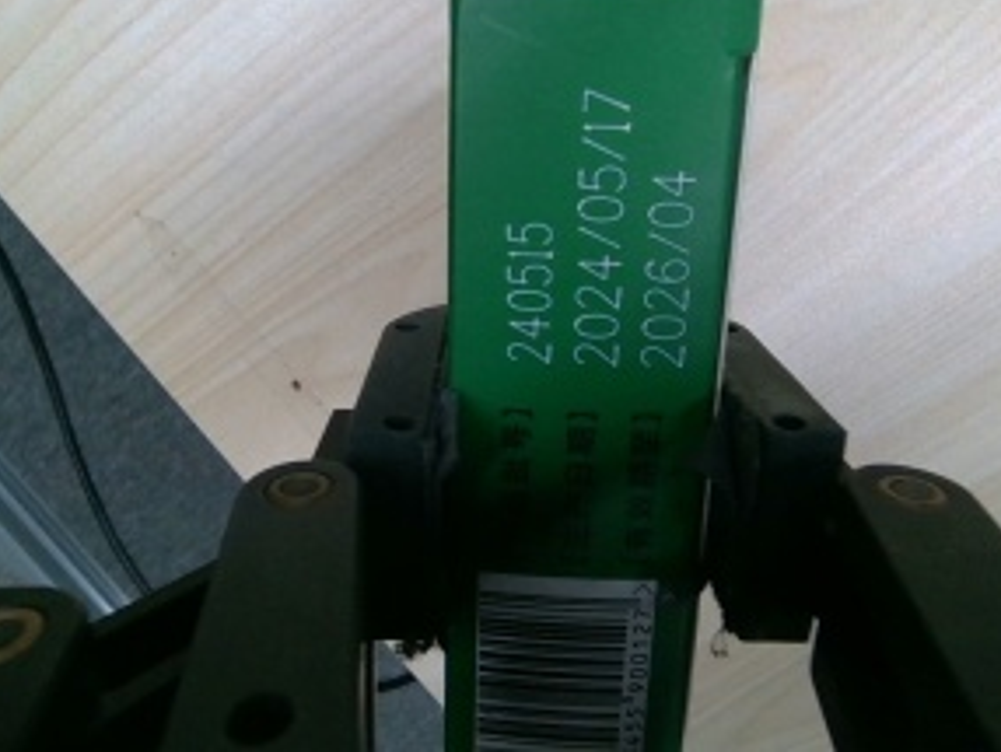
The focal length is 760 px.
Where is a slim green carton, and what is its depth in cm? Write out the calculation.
Location: (600, 64)
Opposite edges: (452, 365), (718, 368)
Size in pixels = √((718 − 452)² + (368 − 365)²) = 266 px
Physical size ≈ 2.9 cm
Distance from the camera = focal length × physical size / size in pixels = 760 × 2.9 / 266 = 8.3 cm
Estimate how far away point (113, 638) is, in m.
0.066
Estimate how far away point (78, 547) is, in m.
1.030
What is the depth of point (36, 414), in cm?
98.2
